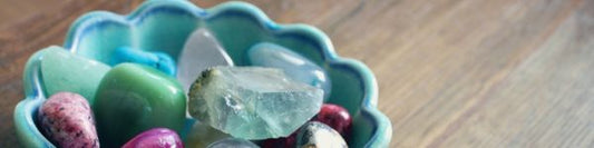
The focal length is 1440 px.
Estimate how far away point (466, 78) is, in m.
0.48
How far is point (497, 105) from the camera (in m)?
0.47
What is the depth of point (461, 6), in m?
0.52
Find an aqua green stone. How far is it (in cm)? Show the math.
Location: (252, 101)
Edges: (188, 95), (319, 107)
Apparent size = √((319 - 188)² + (107 - 95)²) = 132 px
Real size ≈ 3.6 cm
Distance = focal length · real size / apparent size = 1440 · 3.6 / 132 = 39.3 cm
